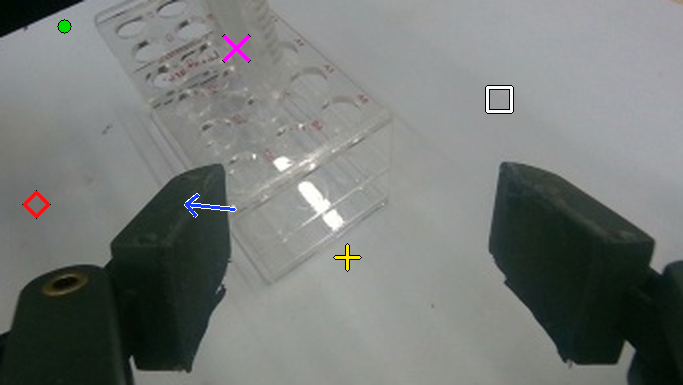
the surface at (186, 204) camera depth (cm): 8
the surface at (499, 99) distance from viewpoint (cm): 27
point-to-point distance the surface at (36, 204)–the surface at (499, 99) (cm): 29
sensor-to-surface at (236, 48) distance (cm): 21
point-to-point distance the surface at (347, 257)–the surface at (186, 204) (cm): 15
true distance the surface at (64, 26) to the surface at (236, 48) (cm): 22
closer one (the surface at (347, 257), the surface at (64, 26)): surface at (347, 257)
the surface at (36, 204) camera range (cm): 25
